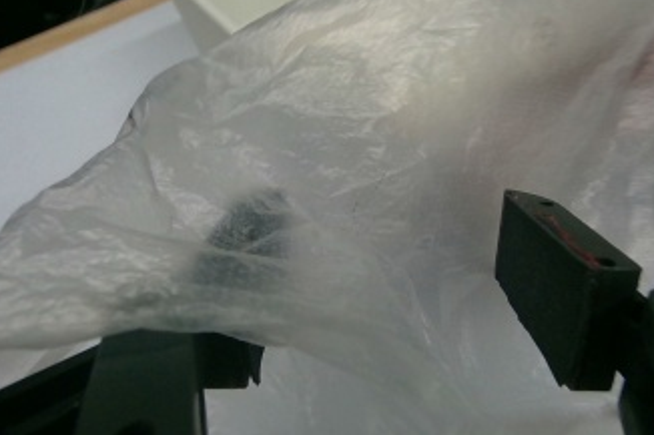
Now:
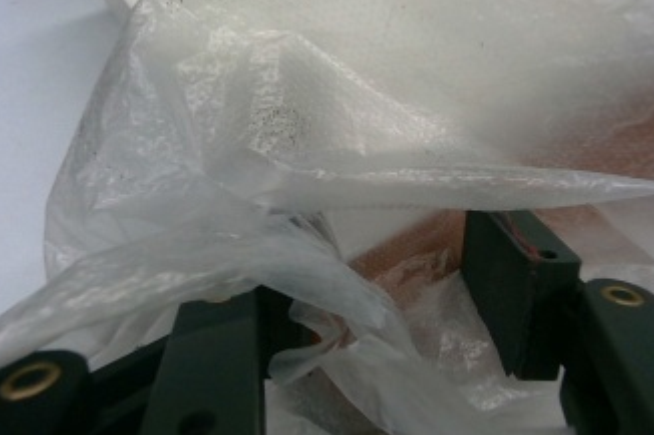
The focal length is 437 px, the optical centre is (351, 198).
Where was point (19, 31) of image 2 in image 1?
[140, 81]
